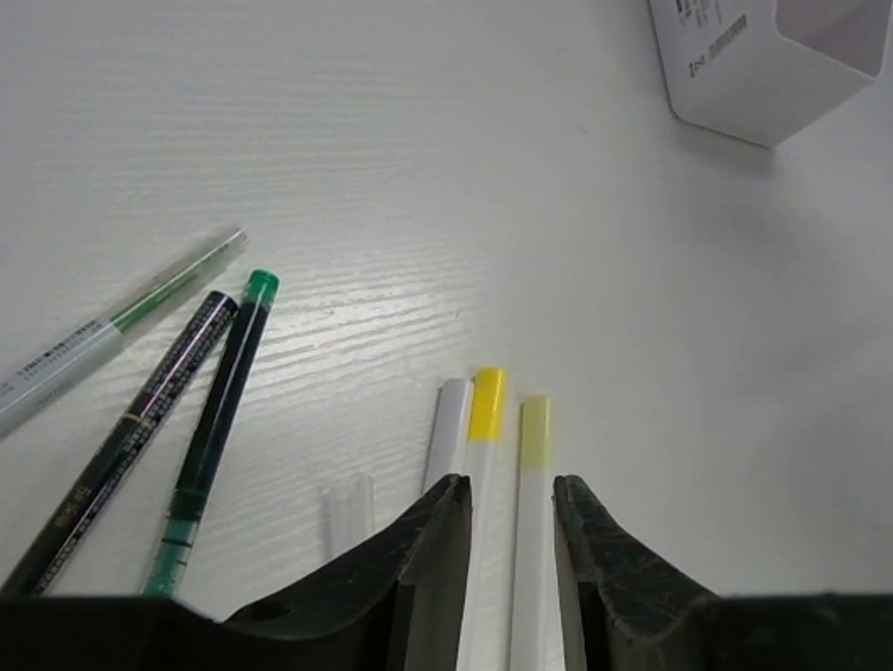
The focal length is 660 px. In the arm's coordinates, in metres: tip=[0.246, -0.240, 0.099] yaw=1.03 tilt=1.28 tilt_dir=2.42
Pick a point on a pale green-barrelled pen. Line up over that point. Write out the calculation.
Pale green-barrelled pen: pixel (110, 329)
Spot straight below the gripper: (380, 540)
Gap right in the picture ≈ -0.089 m
Gap up in the picture ≈ 0.054 m
Picture right, in the arm's axes = (cos(yaw), sin(yaw)) = (cos(1.03), sin(1.03)) = (0.515, 0.857)
Picture up, in the arm's axes = (-sin(yaw), cos(yaw)) = (-0.857, 0.515)
Move = gap right * picture right + gap up * picture up = -0.089 * (0.515, 0.857) + 0.054 * (-0.857, 0.515) = (-0.092, -0.048) m
Goal = tip + move = (0.246, -0.240) + (-0.092, -0.048) = (0.154, -0.288) m
Distance to move = sqrt((-0.092)^2 + (-0.048)^2) = 0.104 m
Lined up already (within 0.02 m)? 0.104 >= 0.02, so no
